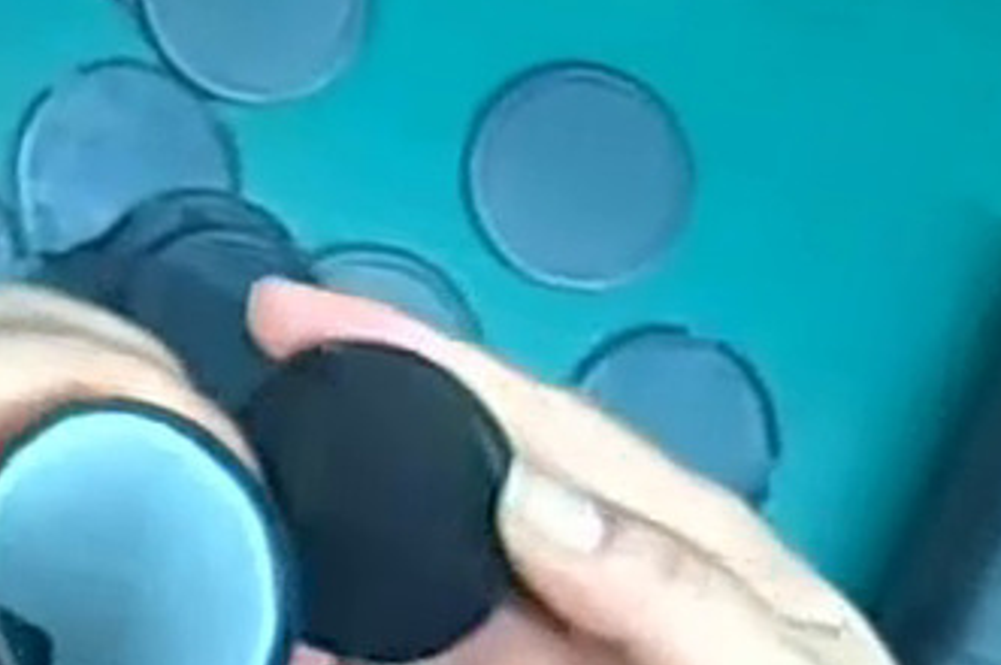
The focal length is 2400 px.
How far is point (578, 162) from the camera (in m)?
0.541
